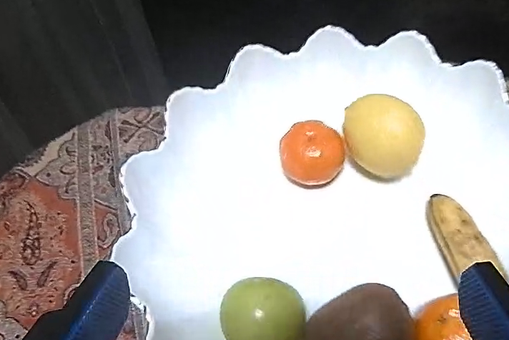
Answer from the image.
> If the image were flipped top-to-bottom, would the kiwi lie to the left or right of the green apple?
right
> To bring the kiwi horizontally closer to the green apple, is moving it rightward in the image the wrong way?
yes
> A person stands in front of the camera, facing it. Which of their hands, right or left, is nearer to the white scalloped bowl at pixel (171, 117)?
right
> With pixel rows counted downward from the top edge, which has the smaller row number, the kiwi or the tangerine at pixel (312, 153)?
the tangerine
